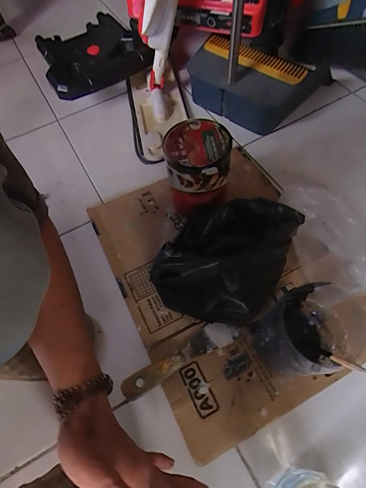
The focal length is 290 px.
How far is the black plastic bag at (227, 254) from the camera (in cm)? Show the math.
Opposite edges: (259, 197), (206, 322)
Physical size ≈ 19.4 cm
Size in pixels = √((259 − 206)² + (322 − 197)²) = 136 px
Depth = focal length × physical size ÷ size in pixels = 290 × 19.4 ÷ 136 = 41.4 cm
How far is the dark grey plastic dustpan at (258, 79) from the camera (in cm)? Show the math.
Opposite edges: (187, 64), (306, 100)
Physical size ≈ 25.5 cm
Size in pixels = √((306 − 187)² + (100 − 64)²) = 124 px
Depth = focal length × physical size ÷ size in pixels = 290 × 25.5 ÷ 124 = 59.6 cm
